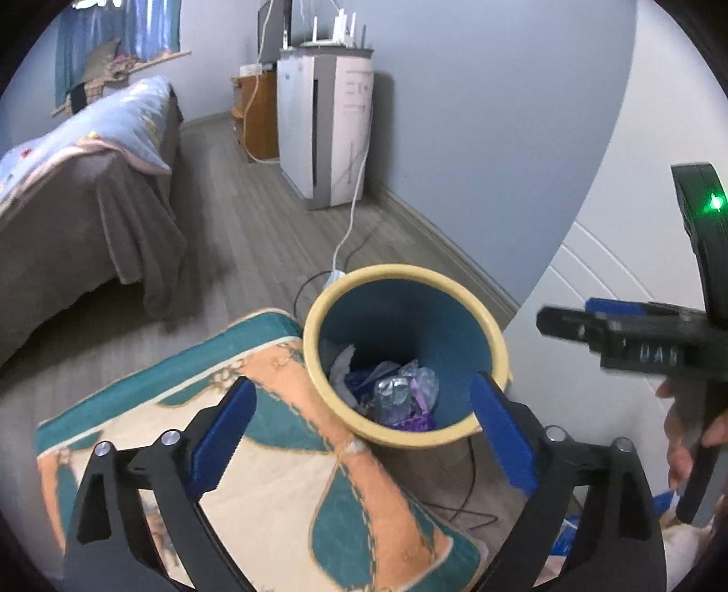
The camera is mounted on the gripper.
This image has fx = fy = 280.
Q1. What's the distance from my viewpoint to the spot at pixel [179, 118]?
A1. Seen from the camera, the spot at pixel [179, 118] lies at a depth of 55.3in.

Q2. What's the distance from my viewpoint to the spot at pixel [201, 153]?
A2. Seen from the camera, the spot at pixel [201, 153] lies at a depth of 57.2in.

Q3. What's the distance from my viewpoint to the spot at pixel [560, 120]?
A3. Seen from the camera, the spot at pixel [560, 120] lies at a depth of 14.5in.

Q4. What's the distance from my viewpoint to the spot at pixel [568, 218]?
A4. Seen from the camera, the spot at pixel [568, 218] lies at a depth of 18.0in.

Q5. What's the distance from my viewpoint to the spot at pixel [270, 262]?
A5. Seen from the camera, the spot at pixel [270, 262] lies at a depth of 31.1in.

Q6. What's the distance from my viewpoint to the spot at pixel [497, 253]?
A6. Seen from the camera, the spot at pixel [497, 253] lies at a depth of 26.3in.

